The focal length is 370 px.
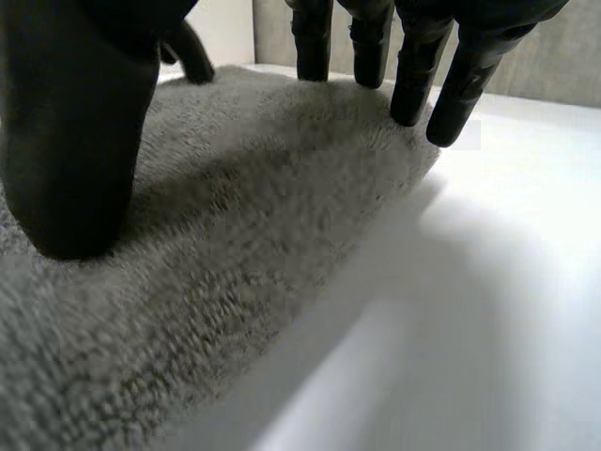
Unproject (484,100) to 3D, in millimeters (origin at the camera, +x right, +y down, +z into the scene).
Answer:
(276, -181, 542)

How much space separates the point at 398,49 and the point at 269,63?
13.55 inches

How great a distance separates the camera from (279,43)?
2.761 feet

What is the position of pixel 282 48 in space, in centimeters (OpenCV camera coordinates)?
(-3.4, -39.7, 84.0)

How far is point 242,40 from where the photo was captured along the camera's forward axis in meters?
0.848

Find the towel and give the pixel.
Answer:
[244,254]

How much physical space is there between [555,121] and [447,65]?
0.222 meters

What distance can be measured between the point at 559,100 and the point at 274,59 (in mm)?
586

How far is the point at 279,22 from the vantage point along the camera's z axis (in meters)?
0.819

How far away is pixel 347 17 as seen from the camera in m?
0.704

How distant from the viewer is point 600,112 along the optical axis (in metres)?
0.478

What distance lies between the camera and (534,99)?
0.543 m

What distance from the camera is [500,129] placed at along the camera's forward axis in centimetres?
43.2

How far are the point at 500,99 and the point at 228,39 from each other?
0.577m

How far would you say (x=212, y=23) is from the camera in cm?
77.8
